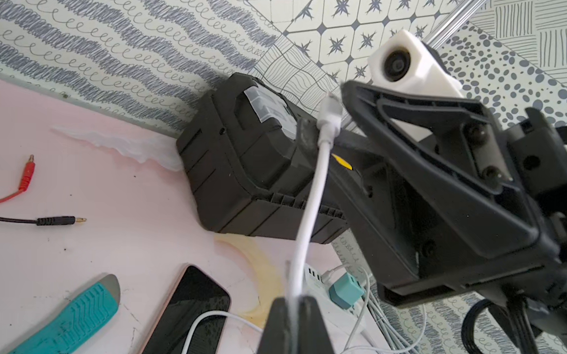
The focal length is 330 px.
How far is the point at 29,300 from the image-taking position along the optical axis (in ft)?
0.991

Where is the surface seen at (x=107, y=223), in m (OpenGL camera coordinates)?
(-0.202, -0.047, -0.404)

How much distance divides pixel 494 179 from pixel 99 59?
0.524 meters

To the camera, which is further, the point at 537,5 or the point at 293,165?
the point at 537,5

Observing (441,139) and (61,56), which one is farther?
(61,56)

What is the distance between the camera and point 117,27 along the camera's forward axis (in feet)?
1.500

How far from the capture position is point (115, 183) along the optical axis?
0.447 meters

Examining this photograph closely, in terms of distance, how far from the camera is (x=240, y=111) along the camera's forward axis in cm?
51.7

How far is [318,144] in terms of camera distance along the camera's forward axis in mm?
129

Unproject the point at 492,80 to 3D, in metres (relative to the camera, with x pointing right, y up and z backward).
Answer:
(0.499, 0.215, -0.754)

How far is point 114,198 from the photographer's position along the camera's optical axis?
0.431 m

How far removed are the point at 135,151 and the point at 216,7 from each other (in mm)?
242

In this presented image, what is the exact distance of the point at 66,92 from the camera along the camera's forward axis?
19.63 inches

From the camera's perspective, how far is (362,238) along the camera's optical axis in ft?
0.481

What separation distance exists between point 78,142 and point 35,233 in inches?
5.63

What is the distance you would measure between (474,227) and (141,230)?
39.9 cm

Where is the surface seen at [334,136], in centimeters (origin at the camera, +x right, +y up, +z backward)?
(2.0, 1.5, -13.0)

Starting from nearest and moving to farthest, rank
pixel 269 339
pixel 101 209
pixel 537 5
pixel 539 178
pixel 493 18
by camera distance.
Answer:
pixel 269 339 → pixel 539 178 → pixel 101 209 → pixel 537 5 → pixel 493 18

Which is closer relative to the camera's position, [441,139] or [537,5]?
[441,139]

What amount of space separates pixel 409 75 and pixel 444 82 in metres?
0.021

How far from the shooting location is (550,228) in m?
0.123

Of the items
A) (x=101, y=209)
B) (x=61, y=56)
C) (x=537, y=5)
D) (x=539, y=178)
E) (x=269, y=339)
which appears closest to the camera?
(x=269, y=339)

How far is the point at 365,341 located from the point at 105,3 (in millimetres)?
682
